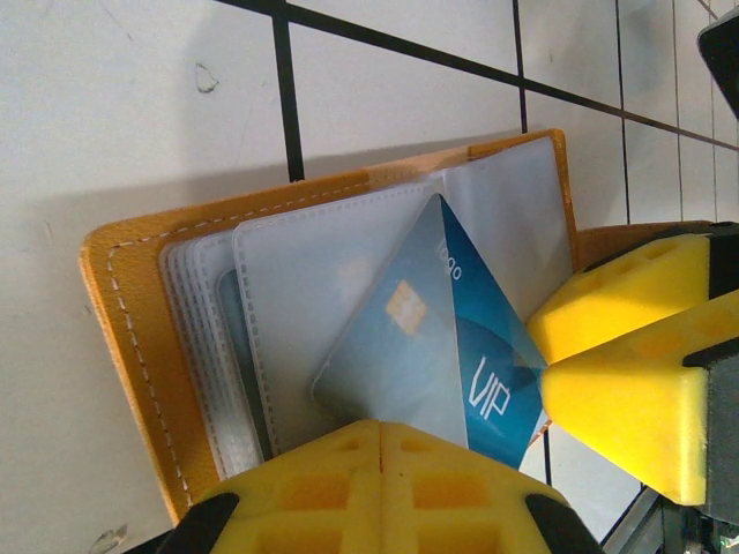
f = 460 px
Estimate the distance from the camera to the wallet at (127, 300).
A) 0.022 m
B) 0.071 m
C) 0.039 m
B)
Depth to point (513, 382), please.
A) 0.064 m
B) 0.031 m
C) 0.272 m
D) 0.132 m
D)
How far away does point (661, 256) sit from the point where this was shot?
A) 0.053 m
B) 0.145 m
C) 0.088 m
B)
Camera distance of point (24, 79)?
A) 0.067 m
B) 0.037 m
A)
